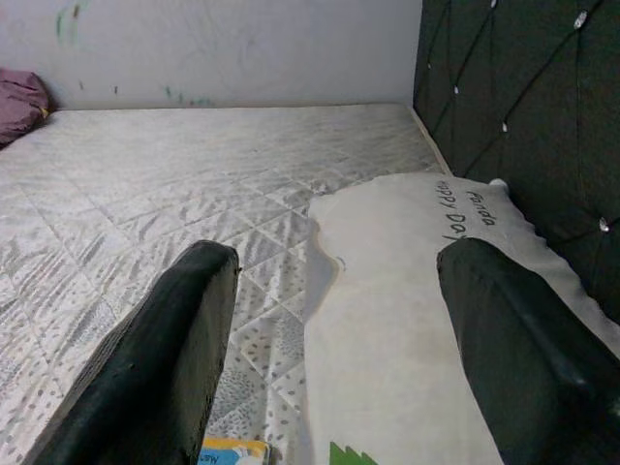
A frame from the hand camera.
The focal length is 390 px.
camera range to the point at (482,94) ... 0.712 meters
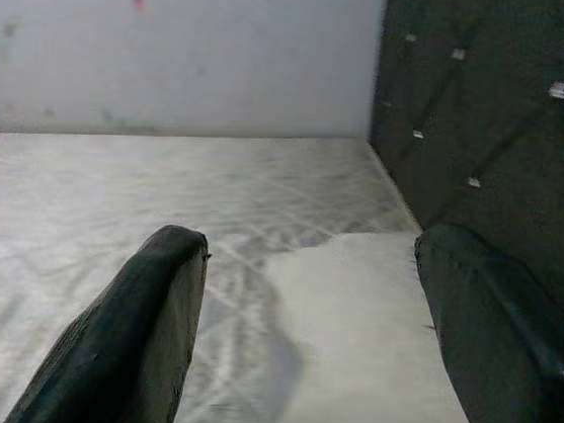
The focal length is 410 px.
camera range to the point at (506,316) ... 0.066 meters
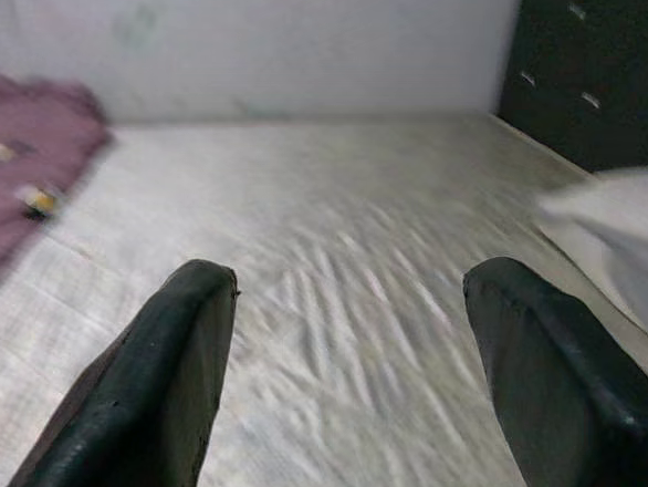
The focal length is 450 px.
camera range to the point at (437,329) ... 0.630 meters
